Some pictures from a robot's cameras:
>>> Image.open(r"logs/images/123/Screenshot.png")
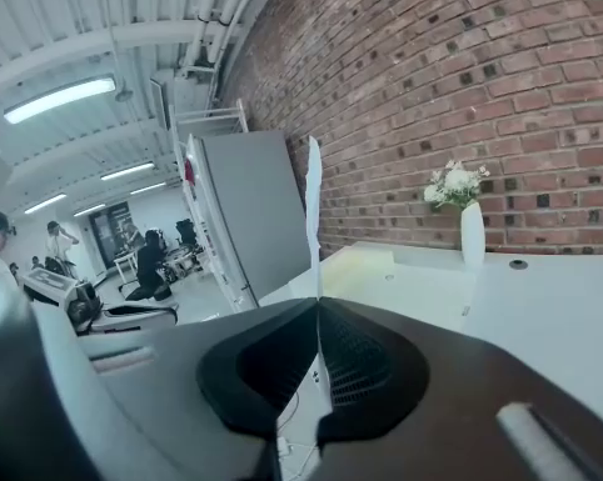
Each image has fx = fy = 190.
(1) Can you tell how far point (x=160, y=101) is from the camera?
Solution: About 66.5 in
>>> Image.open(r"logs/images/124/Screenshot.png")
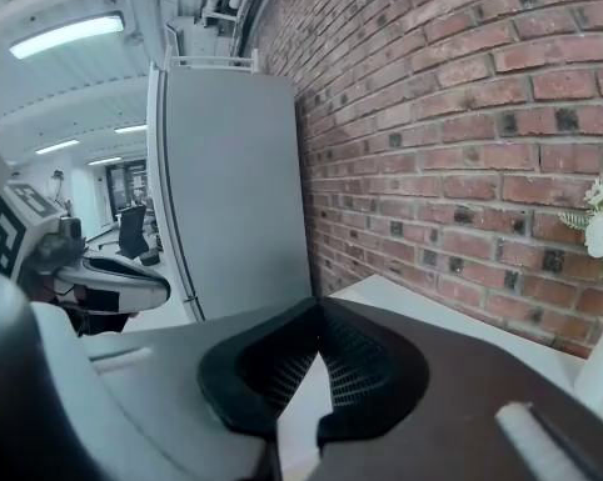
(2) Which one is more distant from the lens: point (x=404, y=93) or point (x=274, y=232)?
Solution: Point (x=274, y=232)
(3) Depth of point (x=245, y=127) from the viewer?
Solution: About 23.9 in
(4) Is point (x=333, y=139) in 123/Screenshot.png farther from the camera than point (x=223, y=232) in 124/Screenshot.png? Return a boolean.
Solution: True
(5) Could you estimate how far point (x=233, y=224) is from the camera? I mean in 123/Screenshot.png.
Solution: About 38.6 in
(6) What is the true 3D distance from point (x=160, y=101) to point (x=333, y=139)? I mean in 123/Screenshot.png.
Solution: About 94.9 in
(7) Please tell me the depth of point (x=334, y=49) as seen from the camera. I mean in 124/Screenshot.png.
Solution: About 17.8 in
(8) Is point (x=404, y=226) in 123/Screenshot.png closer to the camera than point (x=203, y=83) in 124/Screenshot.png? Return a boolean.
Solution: False
